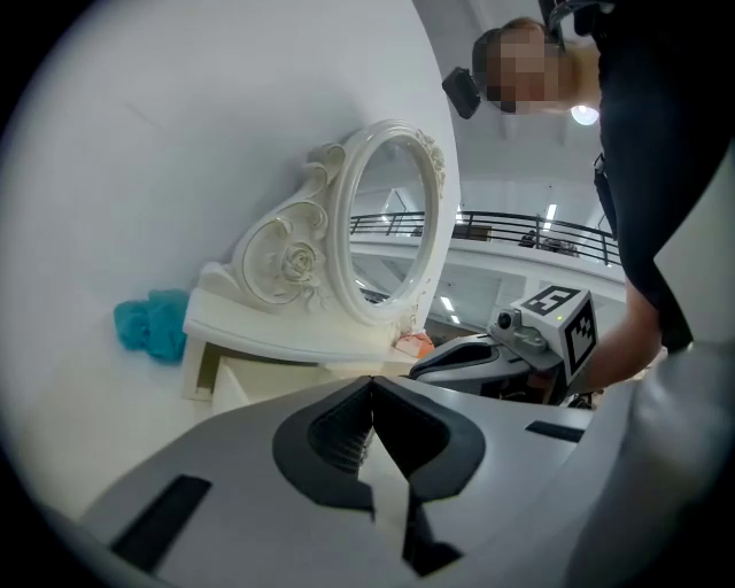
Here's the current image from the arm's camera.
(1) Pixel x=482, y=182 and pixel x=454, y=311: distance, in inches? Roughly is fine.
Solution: Around 145 inches.
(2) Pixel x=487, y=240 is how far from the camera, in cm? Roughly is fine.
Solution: Around 285 centimeters.
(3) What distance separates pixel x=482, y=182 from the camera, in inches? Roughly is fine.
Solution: Around 130 inches.
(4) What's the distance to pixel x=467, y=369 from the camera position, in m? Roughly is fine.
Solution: Around 0.13 meters.
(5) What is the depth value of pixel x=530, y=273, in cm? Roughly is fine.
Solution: Around 210 centimeters.
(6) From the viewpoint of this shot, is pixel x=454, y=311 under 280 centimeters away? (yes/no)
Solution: No.
